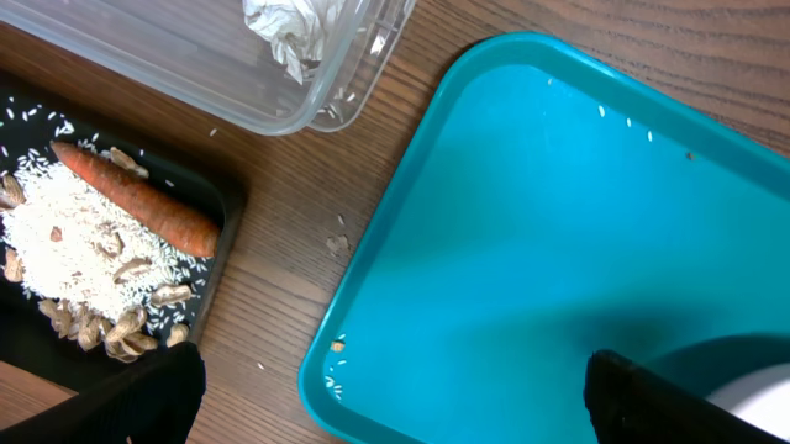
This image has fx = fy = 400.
The camera is separated from the carrot by 25.1 centimeters.
Along the camera's viewing axis, the black tray is 30.6 centimeters out.
The real-world width of the carrot is close to 2.1 centimeters.
As the crow flies, the carrot @ column 170, row 220 to the black tray @ column 45, row 355 is 17.5 centimeters.
